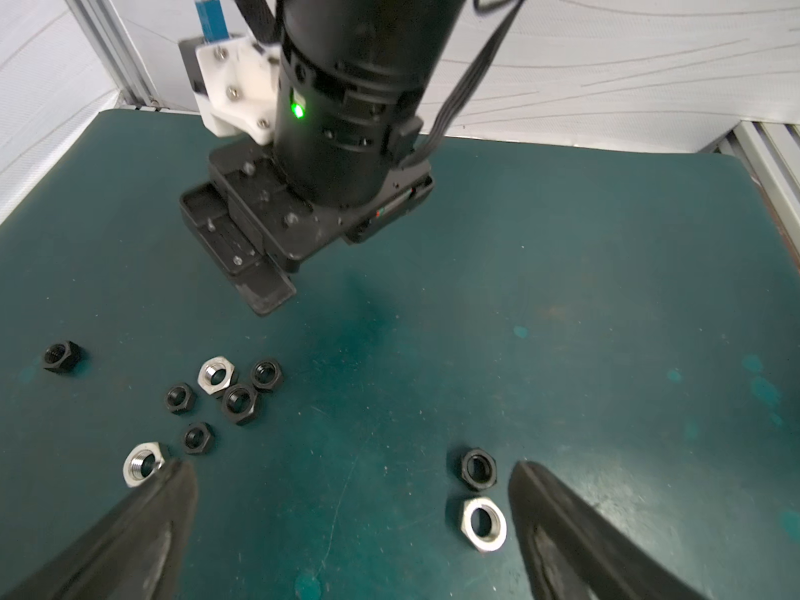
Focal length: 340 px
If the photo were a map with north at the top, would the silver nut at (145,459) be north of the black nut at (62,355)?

no

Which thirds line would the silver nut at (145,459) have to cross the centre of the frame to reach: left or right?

right

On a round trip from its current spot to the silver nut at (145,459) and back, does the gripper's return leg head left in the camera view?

no

